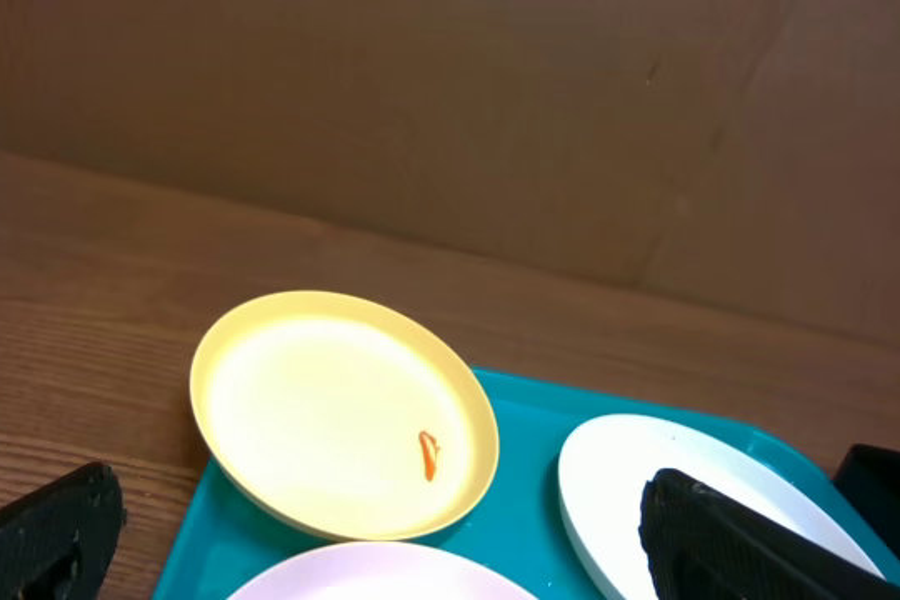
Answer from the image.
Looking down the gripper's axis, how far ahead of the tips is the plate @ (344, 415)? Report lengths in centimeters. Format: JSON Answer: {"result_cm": 19.9}
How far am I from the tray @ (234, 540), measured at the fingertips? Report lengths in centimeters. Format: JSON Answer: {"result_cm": 19.4}
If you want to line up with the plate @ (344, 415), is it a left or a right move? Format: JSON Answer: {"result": "left"}
